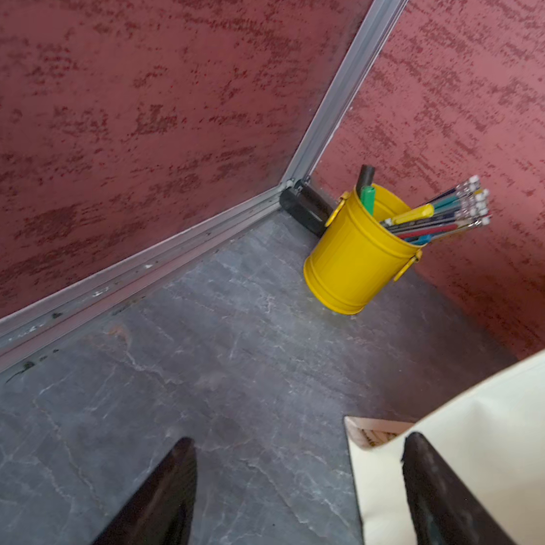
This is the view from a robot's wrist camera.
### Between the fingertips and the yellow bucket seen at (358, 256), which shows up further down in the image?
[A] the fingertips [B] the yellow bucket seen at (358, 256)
[A] the fingertips

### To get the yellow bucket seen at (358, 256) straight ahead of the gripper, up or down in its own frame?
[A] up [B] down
[B] down

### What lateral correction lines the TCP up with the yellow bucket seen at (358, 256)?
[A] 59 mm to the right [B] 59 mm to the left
[A] 59 mm to the right

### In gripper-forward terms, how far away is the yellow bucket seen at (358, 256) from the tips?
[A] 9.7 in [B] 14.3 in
[A] 9.7 in

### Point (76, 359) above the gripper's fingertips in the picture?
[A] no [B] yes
[B] yes

